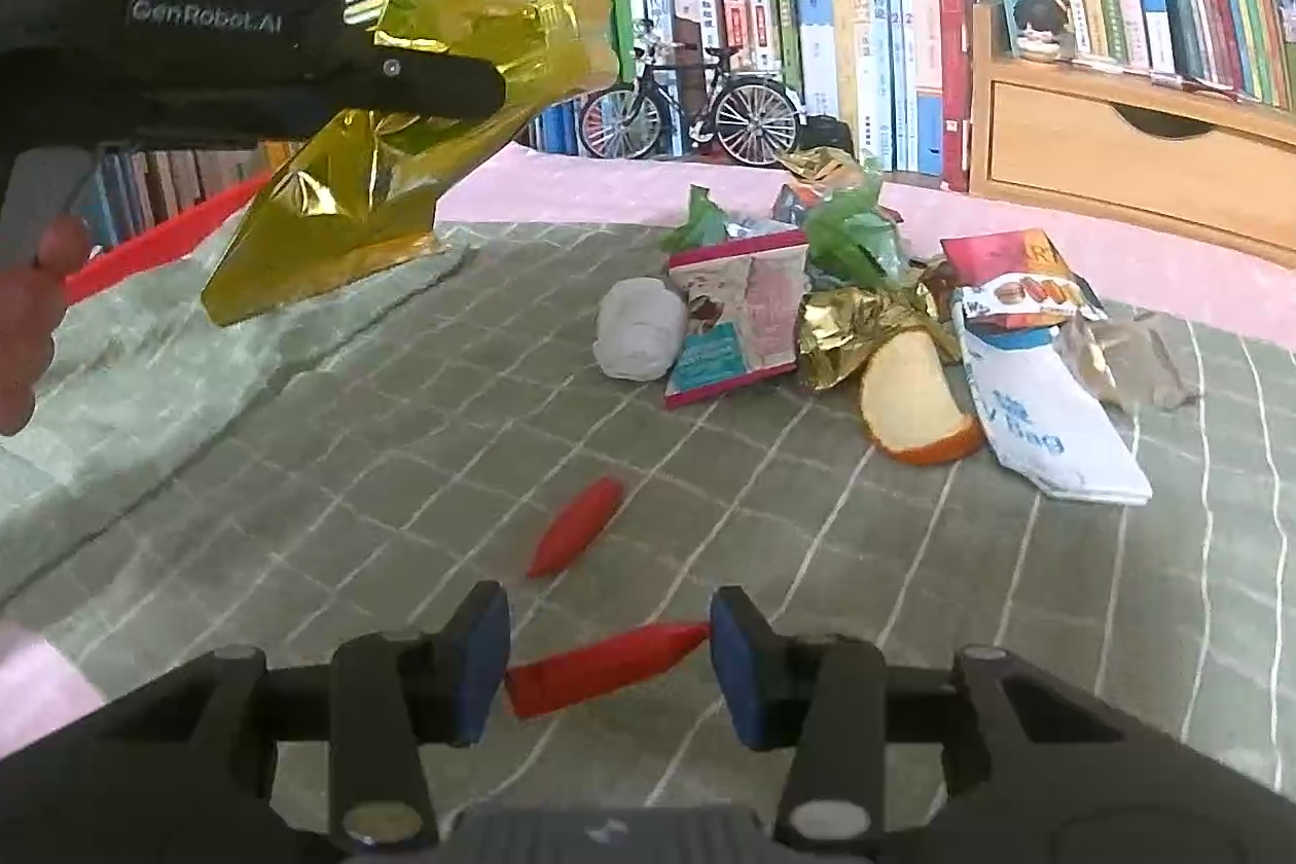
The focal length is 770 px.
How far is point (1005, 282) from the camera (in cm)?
27.6
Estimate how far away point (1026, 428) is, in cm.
21.5
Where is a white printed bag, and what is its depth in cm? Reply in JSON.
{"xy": [1050, 410], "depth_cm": 22.5}
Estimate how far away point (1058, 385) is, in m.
0.239
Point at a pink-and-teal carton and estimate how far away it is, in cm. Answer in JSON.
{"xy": [736, 323], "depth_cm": 26.9}
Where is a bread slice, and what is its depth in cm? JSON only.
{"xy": [916, 405], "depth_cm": 23.4}
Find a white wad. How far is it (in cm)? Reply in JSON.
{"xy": [641, 328], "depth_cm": 28.4}
